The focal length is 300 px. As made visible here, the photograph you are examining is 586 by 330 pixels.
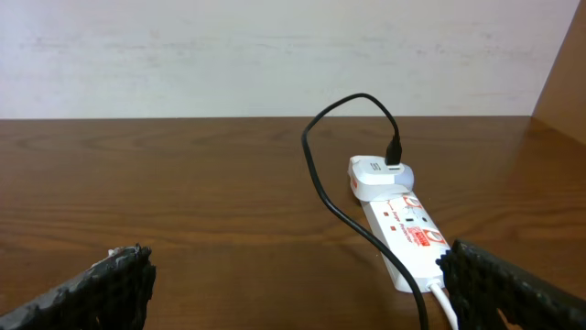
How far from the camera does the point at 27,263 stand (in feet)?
0.980

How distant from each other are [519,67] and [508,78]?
0.026 meters

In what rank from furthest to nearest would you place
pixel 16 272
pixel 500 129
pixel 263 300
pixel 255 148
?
pixel 500 129 > pixel 255 148 > pixel 16 272 > pixel 263 300

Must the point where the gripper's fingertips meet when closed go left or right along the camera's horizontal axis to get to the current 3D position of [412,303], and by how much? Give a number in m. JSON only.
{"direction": "right", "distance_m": 0.108}

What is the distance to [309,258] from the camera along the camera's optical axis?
1.000 ft

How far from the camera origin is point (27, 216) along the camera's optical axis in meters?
0.358

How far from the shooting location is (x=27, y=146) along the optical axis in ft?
1.680

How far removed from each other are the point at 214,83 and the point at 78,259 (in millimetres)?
384

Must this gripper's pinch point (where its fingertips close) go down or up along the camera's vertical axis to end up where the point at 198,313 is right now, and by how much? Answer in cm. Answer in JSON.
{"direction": "down", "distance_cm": 9.3}

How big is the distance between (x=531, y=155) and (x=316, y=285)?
0.447m

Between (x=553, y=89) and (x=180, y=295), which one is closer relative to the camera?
(x=180, y=295)

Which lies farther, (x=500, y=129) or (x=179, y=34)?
(x=500, y=129)

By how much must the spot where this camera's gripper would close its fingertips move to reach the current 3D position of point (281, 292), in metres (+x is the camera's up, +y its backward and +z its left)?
(-0.083, -0.176, 0.008)

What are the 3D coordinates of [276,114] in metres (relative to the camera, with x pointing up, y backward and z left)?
(0.103, -0.619, 0.029)

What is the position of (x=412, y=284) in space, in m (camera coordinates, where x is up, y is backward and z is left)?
(-0.104, -0.254, -0.105)

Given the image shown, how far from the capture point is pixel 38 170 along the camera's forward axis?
446 mm

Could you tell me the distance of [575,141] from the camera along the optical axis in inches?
20.82

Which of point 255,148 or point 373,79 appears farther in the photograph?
point 373,79

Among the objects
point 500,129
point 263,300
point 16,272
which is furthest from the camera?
point 500,129

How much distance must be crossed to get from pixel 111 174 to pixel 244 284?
0.289 metres

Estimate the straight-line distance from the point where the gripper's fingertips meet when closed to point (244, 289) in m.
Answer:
0.200

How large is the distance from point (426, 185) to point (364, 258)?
0.172 meters

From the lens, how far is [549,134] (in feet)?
1.816

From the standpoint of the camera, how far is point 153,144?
20.42 inches

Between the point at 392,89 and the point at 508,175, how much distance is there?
0.263 meters

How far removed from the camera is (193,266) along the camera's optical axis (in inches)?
11.64

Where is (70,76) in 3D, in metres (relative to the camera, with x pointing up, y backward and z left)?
(0.166, -0.560, 0.419)
